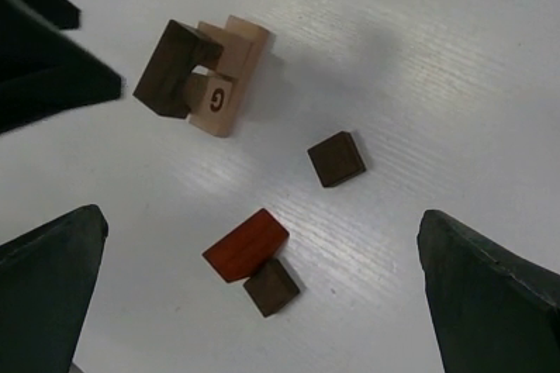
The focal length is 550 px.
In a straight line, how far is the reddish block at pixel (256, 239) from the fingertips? 10.0 inches
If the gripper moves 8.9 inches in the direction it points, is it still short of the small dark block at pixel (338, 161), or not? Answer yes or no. no
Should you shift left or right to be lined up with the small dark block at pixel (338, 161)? right
